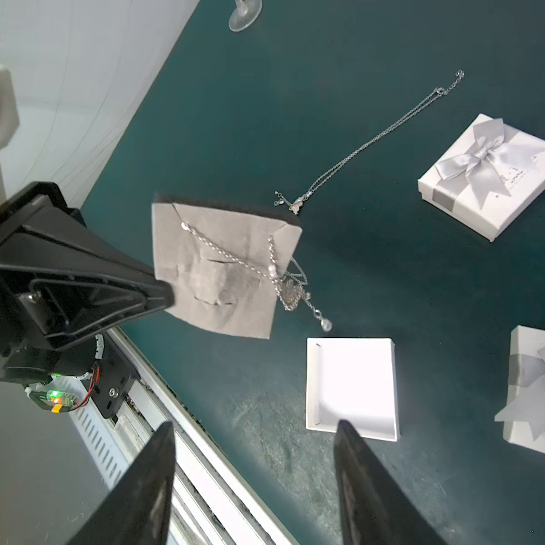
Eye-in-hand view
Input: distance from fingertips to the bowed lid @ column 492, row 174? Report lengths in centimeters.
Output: 27.7 centimeters.
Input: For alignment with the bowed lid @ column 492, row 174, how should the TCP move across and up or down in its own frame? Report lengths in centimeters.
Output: 19.6 centimeters right and 4.0 centimeters up.
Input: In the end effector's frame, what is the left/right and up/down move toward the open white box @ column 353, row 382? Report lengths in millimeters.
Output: 93 millimeters right and 121 millimeters down.
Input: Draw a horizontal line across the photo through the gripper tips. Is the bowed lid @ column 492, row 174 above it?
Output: Yes.
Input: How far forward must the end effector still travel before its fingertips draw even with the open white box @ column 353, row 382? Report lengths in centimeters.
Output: 14.1 centimeters.
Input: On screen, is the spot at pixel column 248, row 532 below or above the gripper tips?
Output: Below.
